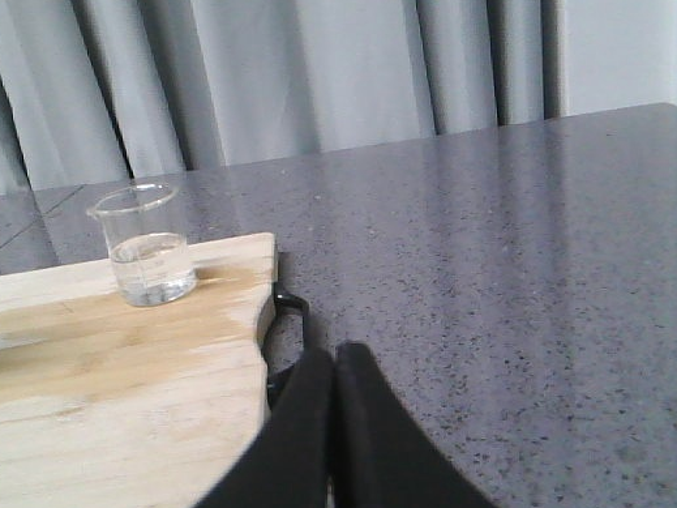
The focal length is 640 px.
**Is pixel (211, 470) located more distant from the camera compared to pixel (112, 320)?**
no

**Pixel (275, 220) is it farther from camera than pixel (129, 489)?**
yes

**Can you tell how far pixel (437, 290) is from the camera?**
about 37.6 centimeters

